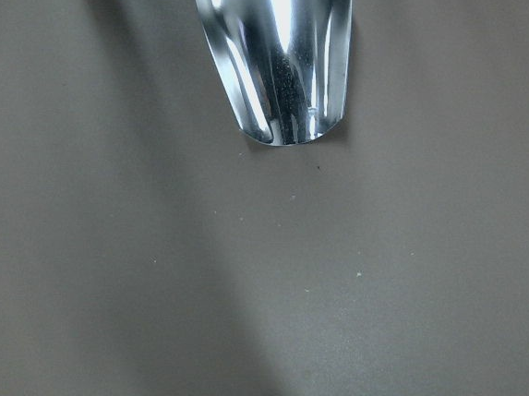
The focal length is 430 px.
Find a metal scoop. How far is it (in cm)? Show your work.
Location: (275, 46)
Edges: (210, 49), (349, 49)
Apparent span = 349 - 210 = 139 px
Actual span ≈ 8.8 cm
Distance from the camera = focal length * actual span / apparent span = 430 * 8.8 / 139 = 27.2 cm
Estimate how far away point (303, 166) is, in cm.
29.9
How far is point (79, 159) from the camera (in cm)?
29.9
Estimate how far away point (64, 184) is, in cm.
29.9
